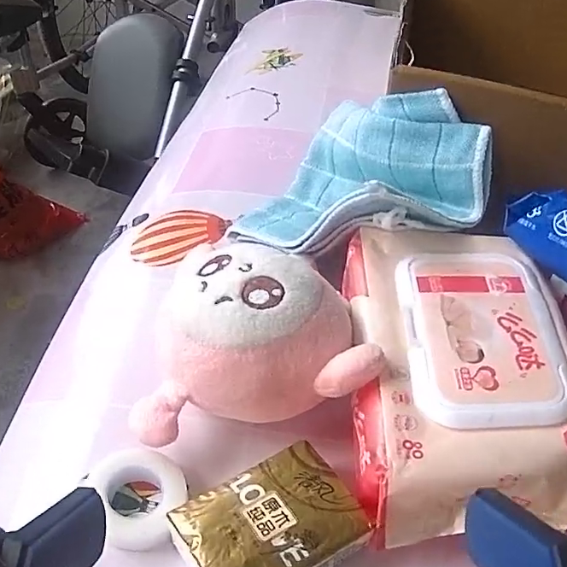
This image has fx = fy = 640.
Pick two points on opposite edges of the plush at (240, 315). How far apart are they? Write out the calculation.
Actual size: about 9.3 cm
Edges: (224, 240), (263, 423)
Size in the image = sqrt((263 - 224)^2 + (423 - 240)^2) = 187 px
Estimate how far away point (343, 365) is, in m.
0.281
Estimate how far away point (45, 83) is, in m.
1.242
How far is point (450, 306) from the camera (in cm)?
31.1
